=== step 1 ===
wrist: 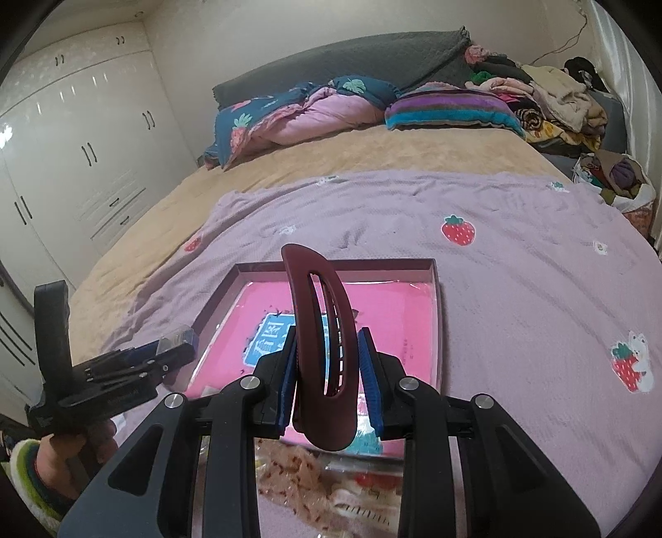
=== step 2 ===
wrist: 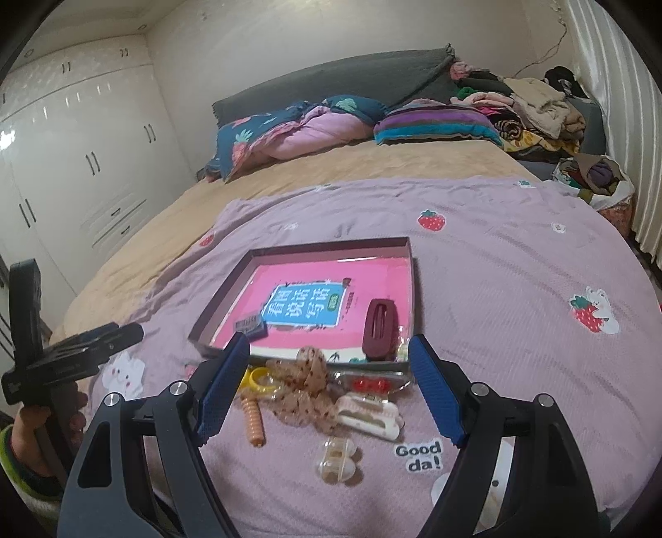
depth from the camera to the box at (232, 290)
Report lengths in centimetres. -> 43.0 centimetres from the camera.
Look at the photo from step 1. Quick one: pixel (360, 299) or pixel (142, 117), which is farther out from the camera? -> I think pixel (142, 117).
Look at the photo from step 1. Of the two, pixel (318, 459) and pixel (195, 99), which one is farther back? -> My answer is pixel (195, 99).
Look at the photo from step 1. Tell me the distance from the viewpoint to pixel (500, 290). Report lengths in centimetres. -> Its depth is about 26.5 centimetres.
